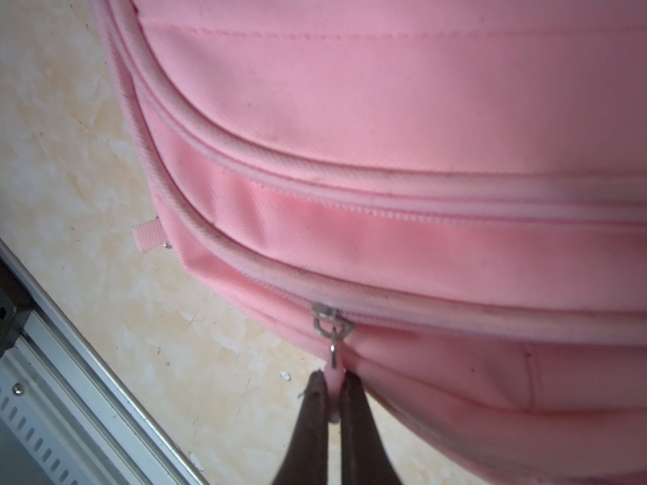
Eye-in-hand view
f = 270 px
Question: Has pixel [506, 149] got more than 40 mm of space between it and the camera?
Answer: Yep

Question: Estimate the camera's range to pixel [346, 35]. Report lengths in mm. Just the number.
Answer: 65

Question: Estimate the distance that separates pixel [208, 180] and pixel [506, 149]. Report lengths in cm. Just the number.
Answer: 8

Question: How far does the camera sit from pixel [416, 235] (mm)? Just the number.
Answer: 70

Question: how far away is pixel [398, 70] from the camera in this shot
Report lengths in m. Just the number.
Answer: 0.06

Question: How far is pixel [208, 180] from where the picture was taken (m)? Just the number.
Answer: 0.08

